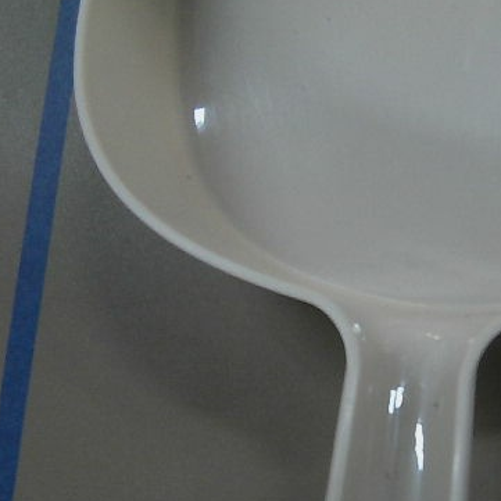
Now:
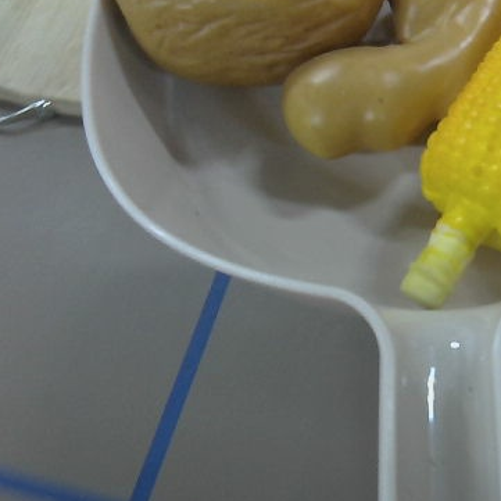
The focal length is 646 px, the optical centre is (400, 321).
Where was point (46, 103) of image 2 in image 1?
out of view
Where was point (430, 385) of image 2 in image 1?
moved
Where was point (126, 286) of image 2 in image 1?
out of view
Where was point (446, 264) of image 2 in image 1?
moved
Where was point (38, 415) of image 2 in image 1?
out of view
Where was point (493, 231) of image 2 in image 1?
moved
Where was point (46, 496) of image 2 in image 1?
out of view
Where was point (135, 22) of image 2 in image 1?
out of view
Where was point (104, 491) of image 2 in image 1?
out of view
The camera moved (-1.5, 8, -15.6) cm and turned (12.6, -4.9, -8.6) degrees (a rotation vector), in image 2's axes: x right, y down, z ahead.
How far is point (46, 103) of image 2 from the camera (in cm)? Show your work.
Same point in image 1: out of view, so can't triangulate
Estimated depth ≈ 44.3 cm
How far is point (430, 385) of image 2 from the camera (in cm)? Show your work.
Same point in image 1: it moved, so can't triangulate
Estimated depth ≈ 14.9 cm
